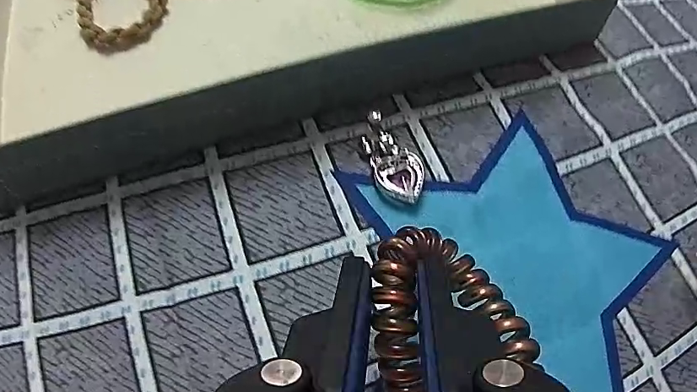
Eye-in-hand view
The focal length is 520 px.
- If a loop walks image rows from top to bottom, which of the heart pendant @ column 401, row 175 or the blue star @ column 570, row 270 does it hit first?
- The heart pendant
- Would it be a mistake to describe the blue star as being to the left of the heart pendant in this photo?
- Yes
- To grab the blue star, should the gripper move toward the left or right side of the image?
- Right
